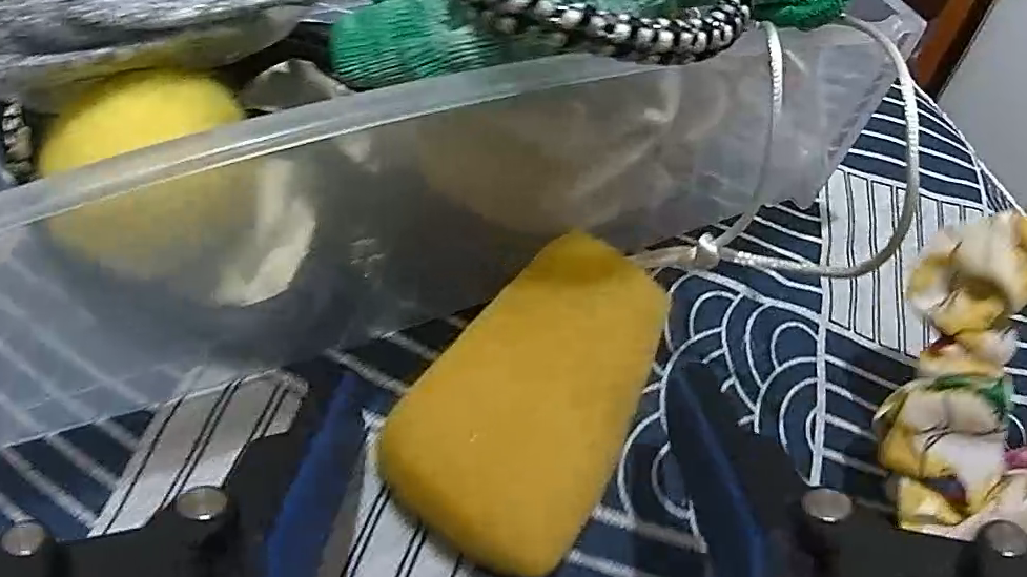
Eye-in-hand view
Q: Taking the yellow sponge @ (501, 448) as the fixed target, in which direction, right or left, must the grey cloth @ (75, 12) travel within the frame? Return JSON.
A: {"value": "right"}
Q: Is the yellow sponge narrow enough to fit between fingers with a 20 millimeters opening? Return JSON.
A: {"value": false}
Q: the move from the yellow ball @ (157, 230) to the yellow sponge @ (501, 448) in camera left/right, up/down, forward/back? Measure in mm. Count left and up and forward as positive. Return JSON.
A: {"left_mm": -51, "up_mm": -37, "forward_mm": 20}
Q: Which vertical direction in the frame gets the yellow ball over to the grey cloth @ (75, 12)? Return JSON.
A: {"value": "up"}
